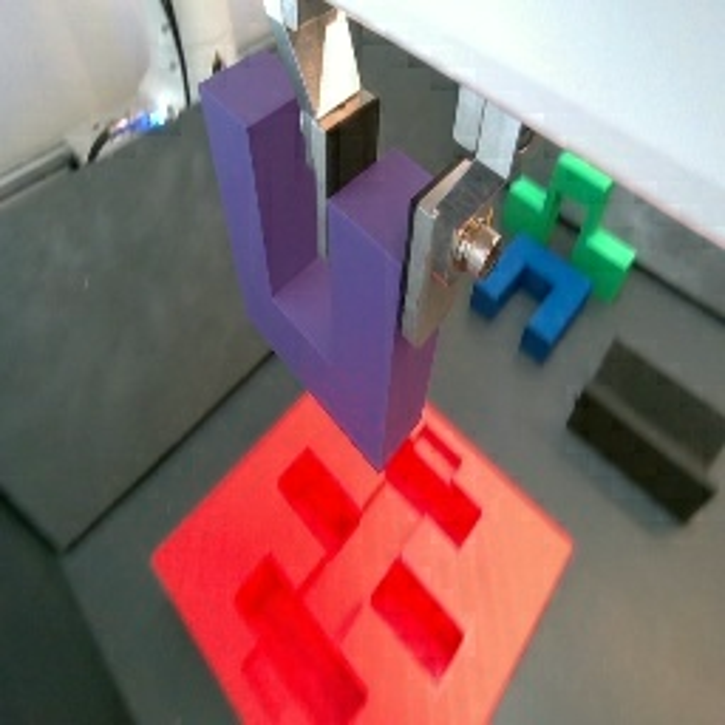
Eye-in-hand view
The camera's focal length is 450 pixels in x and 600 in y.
the depth at the point at (514, 630)?
[A] 0.201 meters
[B] 0.474 meters
[C] 0.308 meters
C
How much larger is the depth of the point at (205, 63) than that of the point at (236, 177)?
[A] 0.229 meters
[B] 0.375 meters
[C] 0.139 meters
B
Quick one: depth of the point at (310, 598)?
[A] 0.328 meters
[B] 0.517 meters
A
I need the actual distance from the point at (327, 465) to the point at (672, 298), not the on-screen one.
[A] 0.466 meters
[B] 0.823 meters
[C] 1.454 meters
A
The point at (327, 465) is how far from the camera?
[A] 0.531 meters
[B] 0.370 meters
[C] 0.258 meters
[D] 0.763 meters
B
Work out how far the point at (672, 298) is from the camera's viewpoint.
[A] 0.541 meters
[B] 0.759 meters
A
Quick one: depth of the point at (542, 647)?
[A] 0.352 meters
[B] 0.164 meters
[C] 0.754 meters
A
